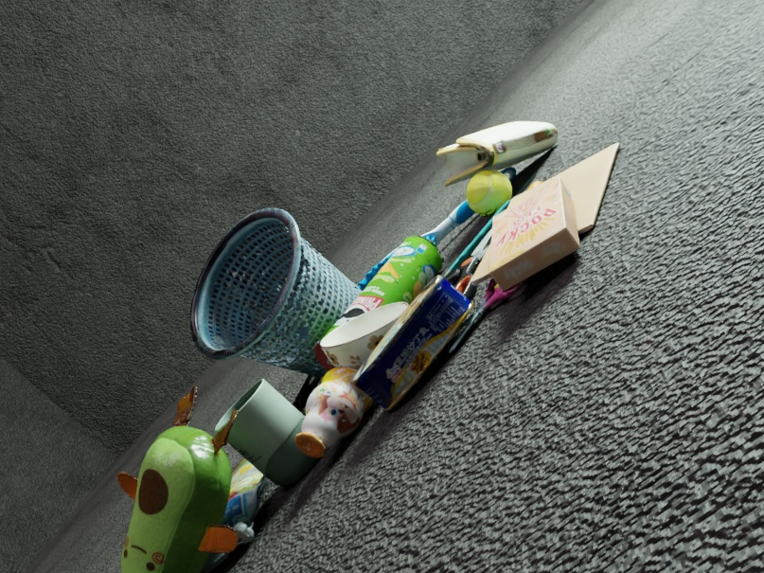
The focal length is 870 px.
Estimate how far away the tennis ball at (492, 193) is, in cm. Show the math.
Edges: (465, 193), (513, 193)
Real span ≈ 6.7 cm
Span in the image = 513 - 465 = 48 px
Distance from the camera = focal length × real span / span in the image = 870 × 6.7 / 48 = 121.4 cm
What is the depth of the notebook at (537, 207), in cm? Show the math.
Edges: (473, 280), (618, 144)
Real span ≈ 21.8 cm
Span in the image = √((618 - 473)² + (280 - 144)²) = 199 px
Distance from the camera = focal length × real span / span in the image = 870 × 21.8 / 199 = 95.3 cm
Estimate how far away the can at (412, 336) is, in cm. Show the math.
Edges: (455, 288), (370, 397)
Real span ≈ 14.6 cm
Span in the image = √((455 - 370)² + (397 - 288)²) = 138 px
Distance from the camera = focal length × real span / span in the image = 870 × 14.6 / 138 = 92.0 cm
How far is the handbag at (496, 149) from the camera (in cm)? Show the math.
Edges: (445, 163), (557, 130)
Real span ≈ 17.0 cm
Span in the image = √((557 - 445)² + (163 - 130)²) = 117 px
Distance from the camera = focal length × real span / span in the image = 870 × 17.0 / 117 = 126.4 cm
